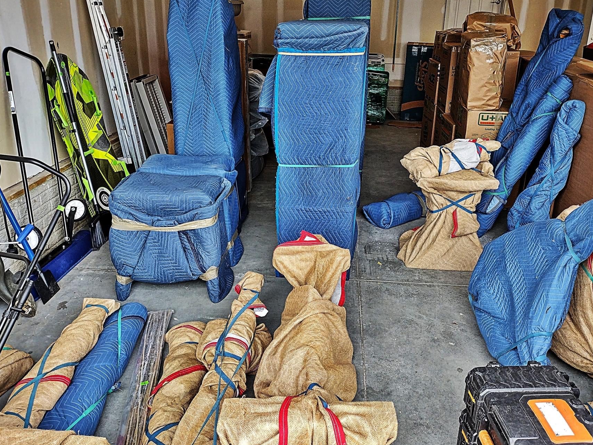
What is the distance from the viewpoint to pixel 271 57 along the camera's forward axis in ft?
23.8

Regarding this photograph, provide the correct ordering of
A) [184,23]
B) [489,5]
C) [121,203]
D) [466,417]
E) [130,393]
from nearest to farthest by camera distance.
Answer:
[466,417] < [130,393] < [121,203] < [184,23] < [489,5]

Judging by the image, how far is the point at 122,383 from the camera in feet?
7.75

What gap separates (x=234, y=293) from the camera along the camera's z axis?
10.3 feet

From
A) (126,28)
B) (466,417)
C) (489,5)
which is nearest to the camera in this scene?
(466,417)

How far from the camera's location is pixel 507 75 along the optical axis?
4392mm

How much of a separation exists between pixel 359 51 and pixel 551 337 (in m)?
1.76

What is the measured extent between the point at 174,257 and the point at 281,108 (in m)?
1.04

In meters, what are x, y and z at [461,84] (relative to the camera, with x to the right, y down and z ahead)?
(1.40, -1.17, 4.20)

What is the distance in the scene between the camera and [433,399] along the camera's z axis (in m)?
2.25

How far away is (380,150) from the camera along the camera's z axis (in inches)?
237

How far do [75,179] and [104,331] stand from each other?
1.45 metres

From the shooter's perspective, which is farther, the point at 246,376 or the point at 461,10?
the point at 461,10

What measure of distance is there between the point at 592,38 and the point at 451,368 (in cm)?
492

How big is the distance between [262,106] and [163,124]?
1864 millimetres

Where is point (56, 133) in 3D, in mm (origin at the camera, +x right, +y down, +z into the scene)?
(-1605, -597, 3416)

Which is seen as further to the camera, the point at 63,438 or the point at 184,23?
the point at 184,23

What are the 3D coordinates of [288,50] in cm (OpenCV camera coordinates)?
(-5, -96, 278)

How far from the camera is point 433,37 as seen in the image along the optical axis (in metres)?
7.57

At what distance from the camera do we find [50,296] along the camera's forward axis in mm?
2699

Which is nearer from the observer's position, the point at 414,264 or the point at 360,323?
the point at 360,323

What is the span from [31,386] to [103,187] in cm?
173

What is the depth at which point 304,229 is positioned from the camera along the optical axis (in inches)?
124
